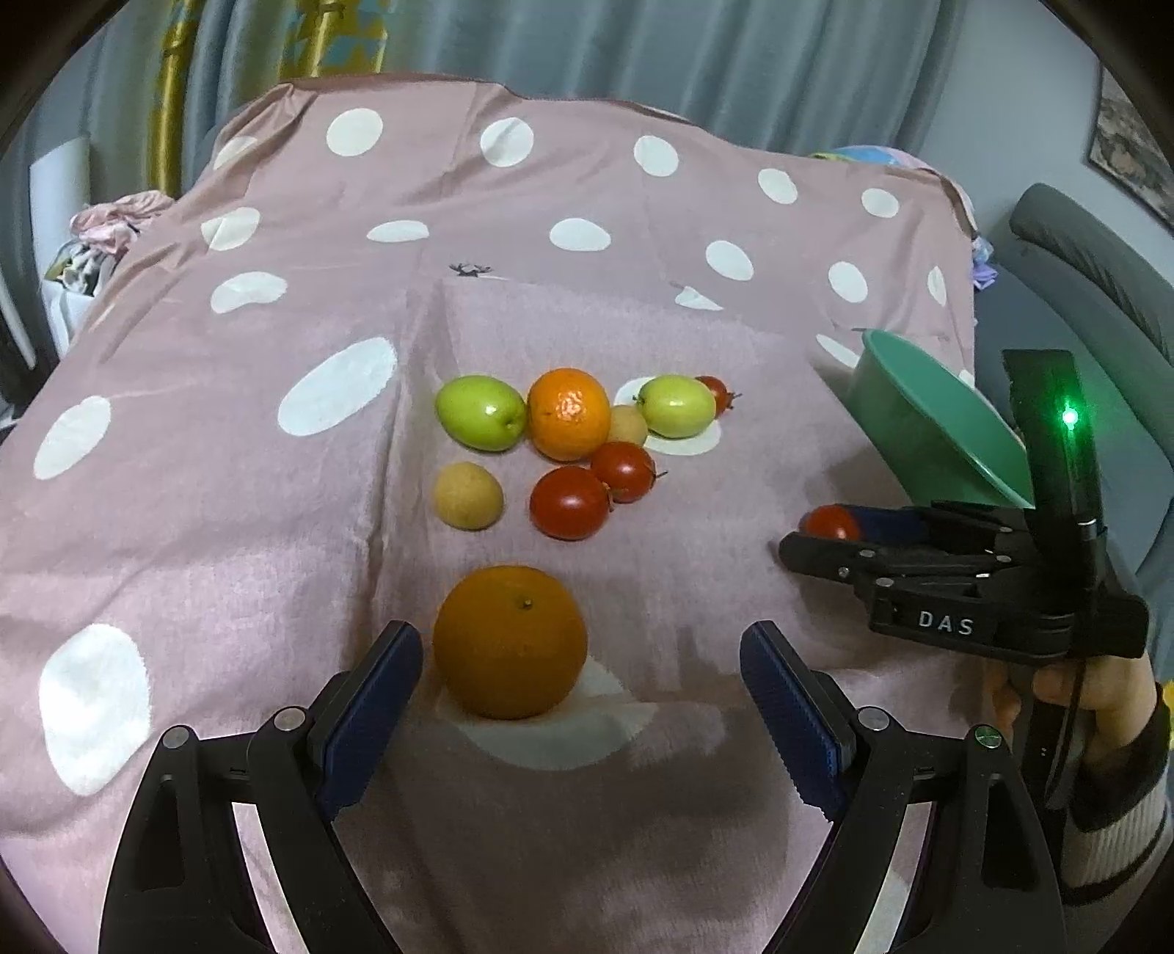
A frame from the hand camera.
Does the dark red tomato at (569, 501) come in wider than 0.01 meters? Yes
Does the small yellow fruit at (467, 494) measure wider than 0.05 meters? No
